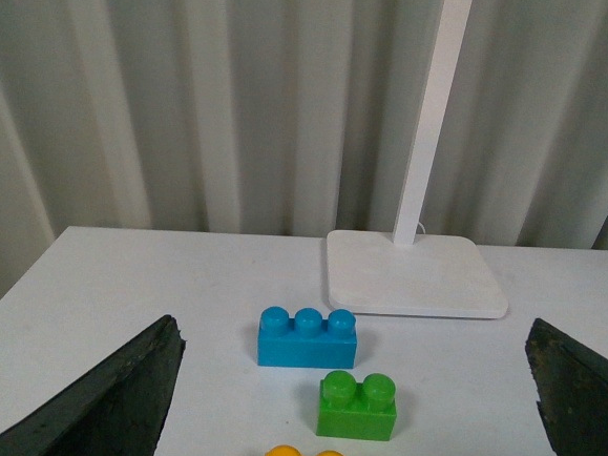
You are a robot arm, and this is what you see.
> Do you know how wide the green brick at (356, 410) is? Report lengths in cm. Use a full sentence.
In reality, the green brick at (356, 410) is 6.2cm wide.
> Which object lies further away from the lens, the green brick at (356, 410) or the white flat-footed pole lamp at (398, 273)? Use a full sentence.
Looking at the green brick at (356, 410) and the white flat-footed pole lamp at (398, 273), the one further back is the white flat-footed pole lamp.
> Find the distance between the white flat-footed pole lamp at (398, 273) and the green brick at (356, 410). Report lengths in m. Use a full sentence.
The estimated distance from the green brick at (356, 410) to the white flat-footed pole lamp at (398, 273) is 0.245m.
